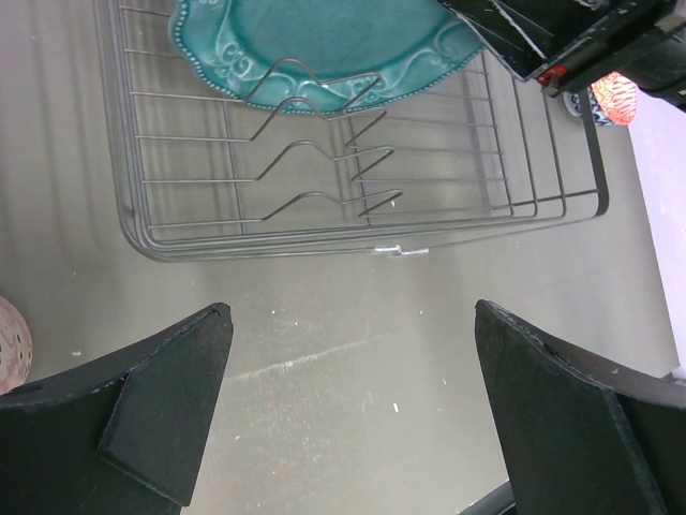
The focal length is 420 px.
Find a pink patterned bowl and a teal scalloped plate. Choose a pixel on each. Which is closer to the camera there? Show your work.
Pink patterned bowl: at (15, 351), depth ≈ 18.8 cm
Teal scalloped plate: at (411, 42), depth ≈ 29.5 cm
Depths: 18.8 < 29.5
Answer: pink patterned bowl
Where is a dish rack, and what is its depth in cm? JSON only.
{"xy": [220, 179], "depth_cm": 31.3}
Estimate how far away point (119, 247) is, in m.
0.274
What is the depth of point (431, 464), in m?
0.384
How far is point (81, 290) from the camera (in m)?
0.260
